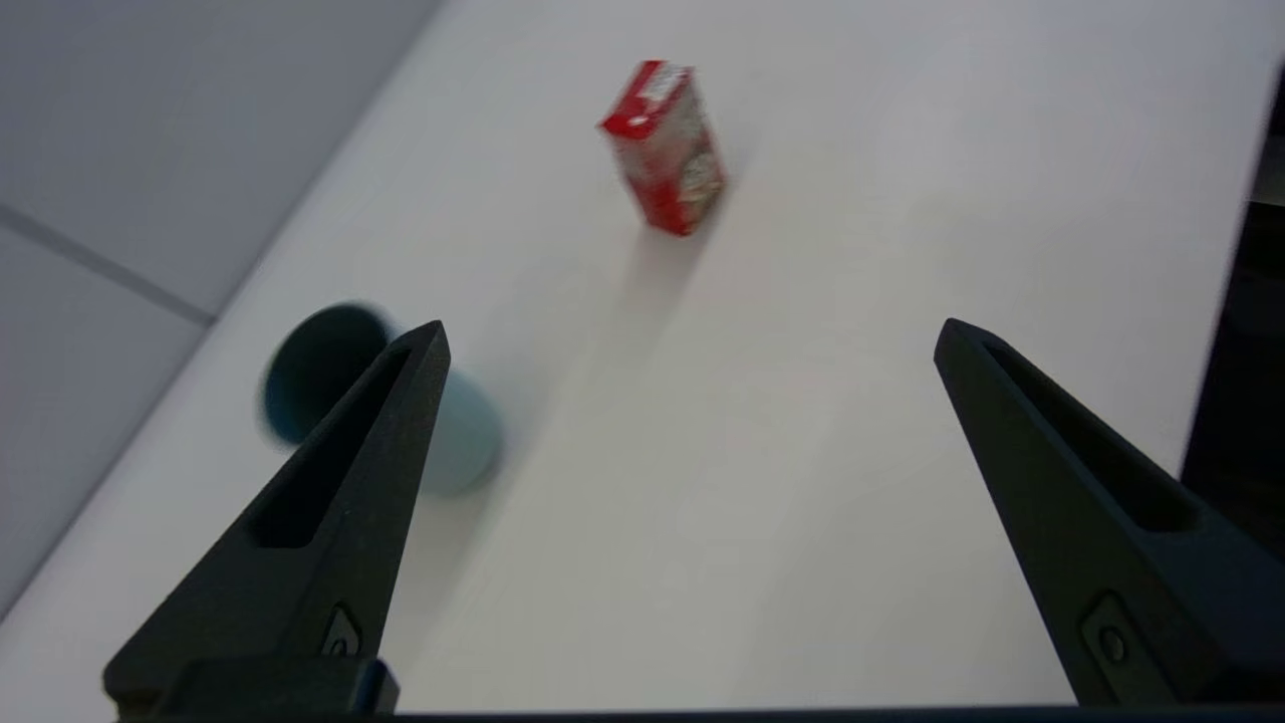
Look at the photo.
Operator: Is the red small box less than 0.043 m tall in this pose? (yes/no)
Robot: no
